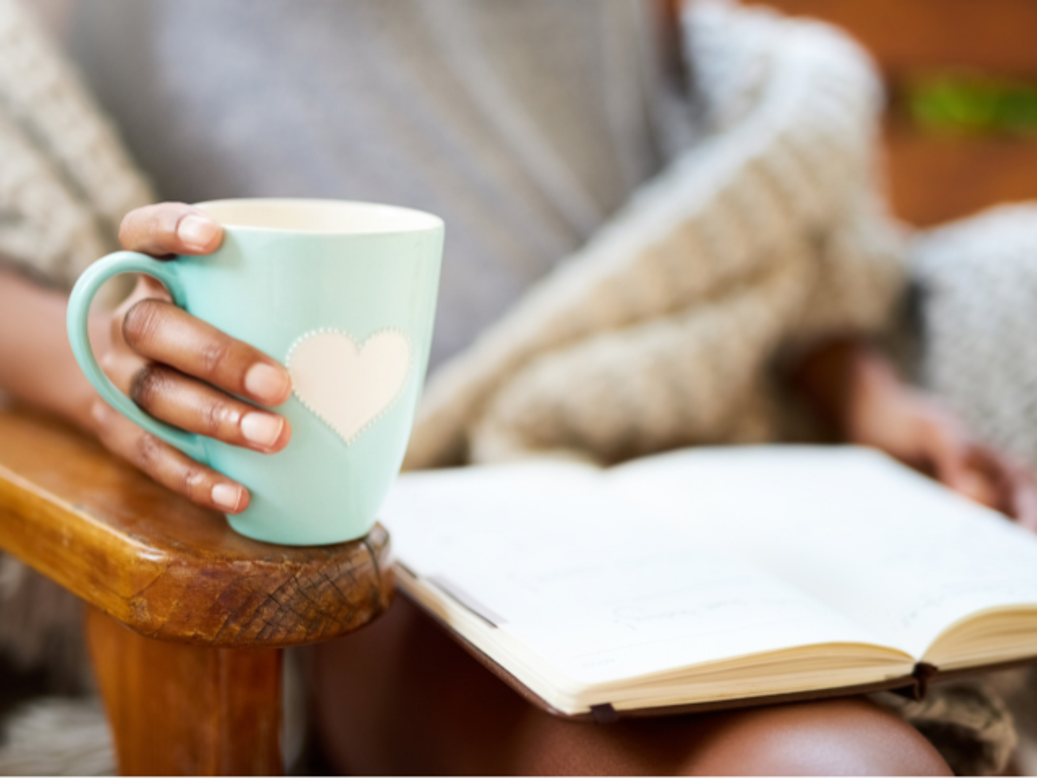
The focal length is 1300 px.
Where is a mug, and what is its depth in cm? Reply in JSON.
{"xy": [324, 346], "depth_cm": 39.7}
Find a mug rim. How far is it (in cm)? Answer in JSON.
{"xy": [324, 205], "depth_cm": 46.3}
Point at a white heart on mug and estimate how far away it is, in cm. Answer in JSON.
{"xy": [349, 376], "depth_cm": 40.4}
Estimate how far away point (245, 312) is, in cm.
39.5
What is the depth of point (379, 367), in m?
0.409
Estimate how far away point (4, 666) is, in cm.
61.0
